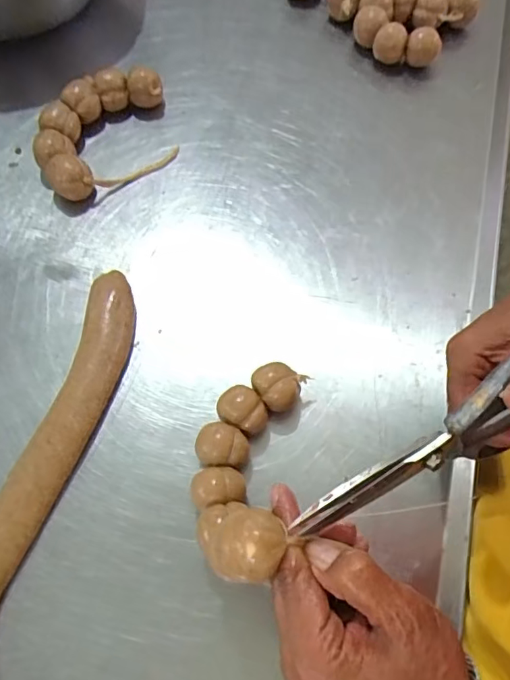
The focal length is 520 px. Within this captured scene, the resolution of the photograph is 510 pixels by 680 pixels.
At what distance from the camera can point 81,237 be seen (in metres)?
0.46

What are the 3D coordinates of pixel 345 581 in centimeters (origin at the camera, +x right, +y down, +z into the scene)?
(4.2, 11.2, 23.9)

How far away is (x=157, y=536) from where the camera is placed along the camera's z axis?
1.194ft

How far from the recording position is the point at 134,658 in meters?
0.33

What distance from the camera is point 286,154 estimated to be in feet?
1.63

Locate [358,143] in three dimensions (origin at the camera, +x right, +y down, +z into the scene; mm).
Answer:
(101, -191, 501)

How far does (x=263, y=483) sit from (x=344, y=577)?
143 mm

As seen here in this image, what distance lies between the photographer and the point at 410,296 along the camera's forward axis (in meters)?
0.44

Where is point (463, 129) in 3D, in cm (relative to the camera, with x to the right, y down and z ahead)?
(20.5, -20.8, 50.8)

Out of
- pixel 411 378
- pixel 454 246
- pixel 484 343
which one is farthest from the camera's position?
pixel 454 246

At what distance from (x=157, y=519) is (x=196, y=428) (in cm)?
7.0

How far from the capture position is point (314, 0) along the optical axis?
22.75 inches

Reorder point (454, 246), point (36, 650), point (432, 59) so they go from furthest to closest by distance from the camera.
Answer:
point (432, 59)
point (454, 246)
point (36, 650)

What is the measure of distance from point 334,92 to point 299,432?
1.164 feet

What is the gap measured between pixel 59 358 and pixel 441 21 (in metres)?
0.52

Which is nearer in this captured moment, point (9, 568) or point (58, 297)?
point (9, 568)

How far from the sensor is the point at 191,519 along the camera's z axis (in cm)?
36.8

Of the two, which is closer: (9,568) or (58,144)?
(9,568)

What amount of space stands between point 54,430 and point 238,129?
13.02 inches

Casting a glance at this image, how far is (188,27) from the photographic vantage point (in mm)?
565

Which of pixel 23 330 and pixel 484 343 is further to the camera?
pixel 23 330

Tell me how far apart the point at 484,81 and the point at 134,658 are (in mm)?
613

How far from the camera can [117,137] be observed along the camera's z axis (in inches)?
19.96
